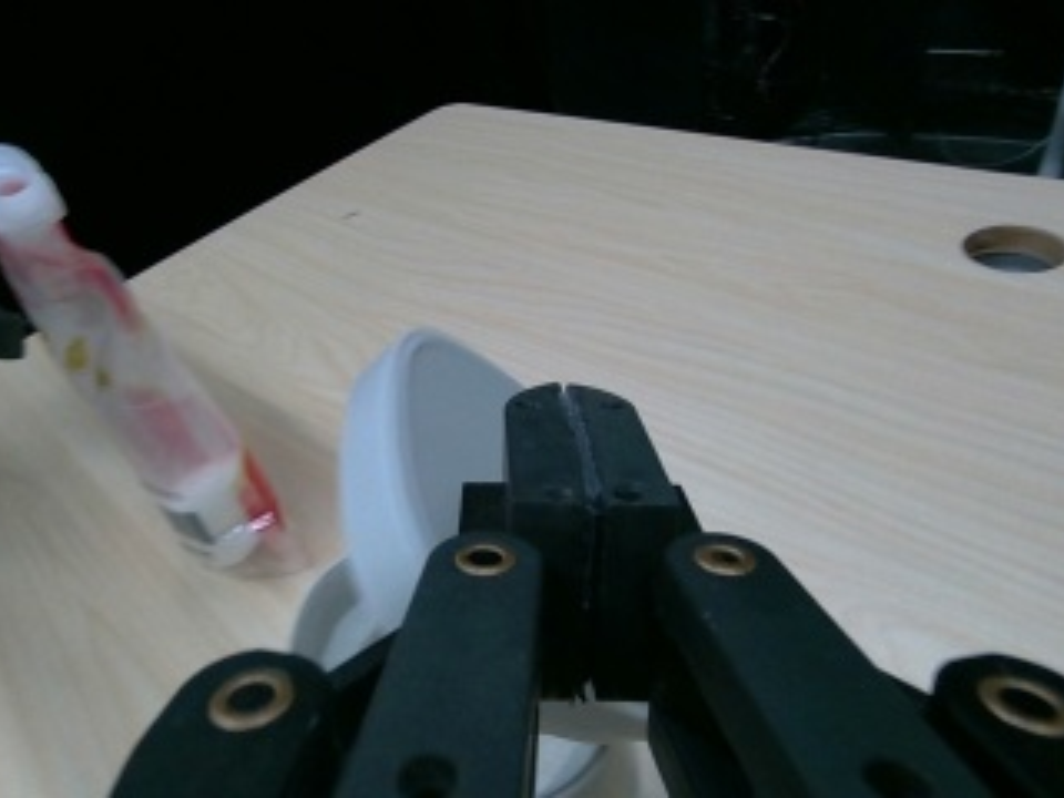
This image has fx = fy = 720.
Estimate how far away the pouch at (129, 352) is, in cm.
24.5
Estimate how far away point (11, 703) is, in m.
0.300
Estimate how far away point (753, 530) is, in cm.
29.0
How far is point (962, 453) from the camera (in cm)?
29.6
